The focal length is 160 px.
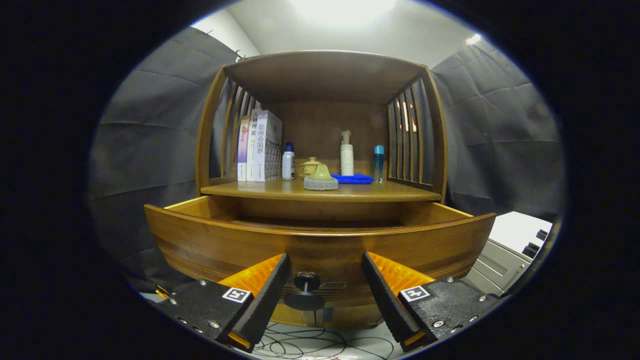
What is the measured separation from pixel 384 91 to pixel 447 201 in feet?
3.041

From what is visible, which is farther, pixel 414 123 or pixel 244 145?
pixel 244 145

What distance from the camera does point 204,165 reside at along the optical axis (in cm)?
29.7

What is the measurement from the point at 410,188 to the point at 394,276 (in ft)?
1.123

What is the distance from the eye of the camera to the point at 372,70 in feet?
1.045

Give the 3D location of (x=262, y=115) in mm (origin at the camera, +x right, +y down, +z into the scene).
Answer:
(-186, -247, 431)

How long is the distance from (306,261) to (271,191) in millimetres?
201

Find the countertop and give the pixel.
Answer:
[320, 190]

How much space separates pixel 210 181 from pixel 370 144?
573 mm

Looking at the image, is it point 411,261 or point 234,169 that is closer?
point 411,261

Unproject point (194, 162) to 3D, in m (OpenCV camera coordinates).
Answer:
(-0.736, -0.156, 0.711)

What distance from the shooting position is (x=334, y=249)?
14.3 cm

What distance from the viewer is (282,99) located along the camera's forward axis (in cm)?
56.1

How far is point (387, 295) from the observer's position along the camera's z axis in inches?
2.81

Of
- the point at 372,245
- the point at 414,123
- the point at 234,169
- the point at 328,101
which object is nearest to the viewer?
the point at 372,245

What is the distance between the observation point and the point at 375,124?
60.2cm

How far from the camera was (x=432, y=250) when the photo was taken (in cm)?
14.5

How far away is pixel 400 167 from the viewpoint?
0.511 m
